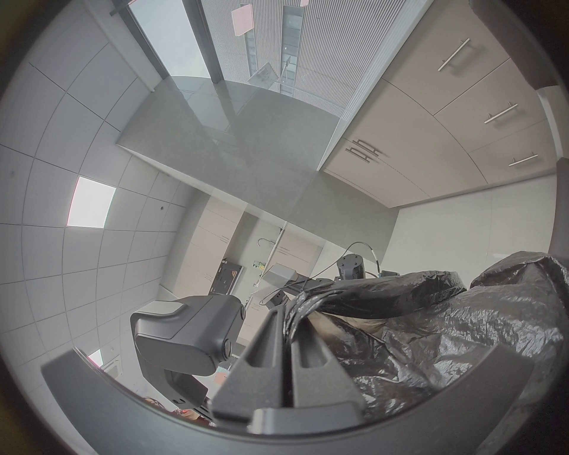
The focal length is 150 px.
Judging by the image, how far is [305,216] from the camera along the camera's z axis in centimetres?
106.7

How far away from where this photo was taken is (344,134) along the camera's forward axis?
65.1cm

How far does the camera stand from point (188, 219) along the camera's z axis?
289.1 centimetres

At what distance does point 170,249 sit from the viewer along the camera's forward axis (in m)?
2.827

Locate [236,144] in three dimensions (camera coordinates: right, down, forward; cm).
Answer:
(-36.1, -62.8, 105.1)

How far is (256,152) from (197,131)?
0.561m

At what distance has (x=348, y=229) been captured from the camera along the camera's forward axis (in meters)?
1.084

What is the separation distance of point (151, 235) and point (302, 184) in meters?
2.702

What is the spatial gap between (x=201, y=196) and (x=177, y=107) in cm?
208.9

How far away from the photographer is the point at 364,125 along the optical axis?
1.762 feet

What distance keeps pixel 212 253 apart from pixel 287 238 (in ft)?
4.547

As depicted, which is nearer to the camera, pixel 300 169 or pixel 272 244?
pixel 300 169

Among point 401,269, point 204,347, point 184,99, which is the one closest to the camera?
point 204,347

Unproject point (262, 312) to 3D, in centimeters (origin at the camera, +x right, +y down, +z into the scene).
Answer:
(-36.7, 148.3, 247.3)

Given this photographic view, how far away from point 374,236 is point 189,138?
1.689 m

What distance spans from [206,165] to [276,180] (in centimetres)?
54.3

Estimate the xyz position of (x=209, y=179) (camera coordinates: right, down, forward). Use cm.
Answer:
(-54.7, -35.2, 103.2)

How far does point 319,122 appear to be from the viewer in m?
1.096

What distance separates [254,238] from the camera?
9.557ft

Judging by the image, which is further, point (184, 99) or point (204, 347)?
point (184, 99)

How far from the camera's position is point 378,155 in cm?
66.2

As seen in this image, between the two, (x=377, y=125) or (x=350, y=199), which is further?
(x=350, y=199)

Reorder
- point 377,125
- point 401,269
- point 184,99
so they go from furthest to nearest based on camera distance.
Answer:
point 184,99
point 401,269
point 377,125
